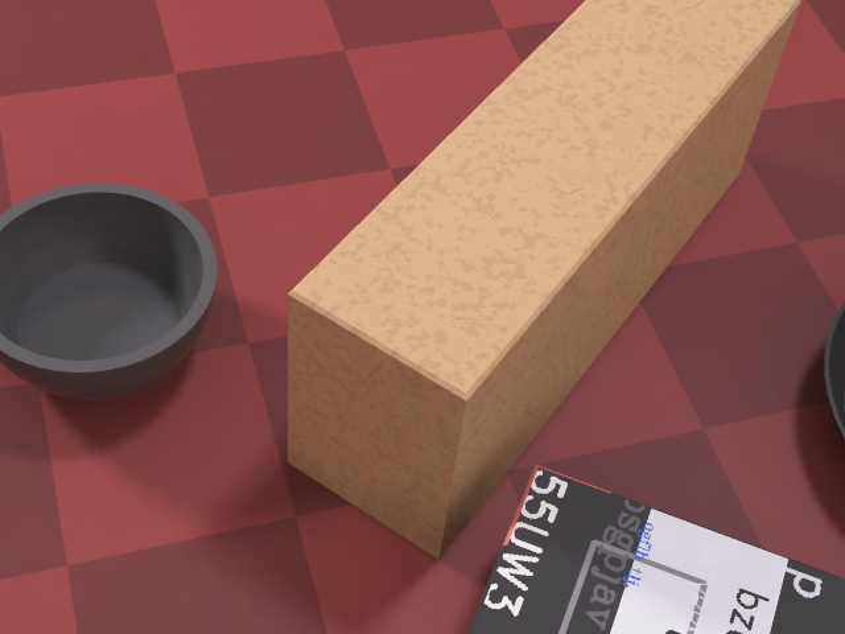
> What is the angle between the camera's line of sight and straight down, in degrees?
~39 degrees.
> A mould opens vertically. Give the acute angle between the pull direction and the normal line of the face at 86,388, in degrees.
~75 degrees.
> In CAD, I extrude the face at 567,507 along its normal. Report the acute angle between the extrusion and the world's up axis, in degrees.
~0 degrees.
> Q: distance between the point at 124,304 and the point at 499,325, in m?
~0.10 m.
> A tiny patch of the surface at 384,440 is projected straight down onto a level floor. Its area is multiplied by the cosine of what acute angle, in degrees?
~90 degrees.
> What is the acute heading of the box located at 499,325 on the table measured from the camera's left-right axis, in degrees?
~56 degrees.
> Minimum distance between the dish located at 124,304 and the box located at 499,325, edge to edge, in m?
~0.03 m.
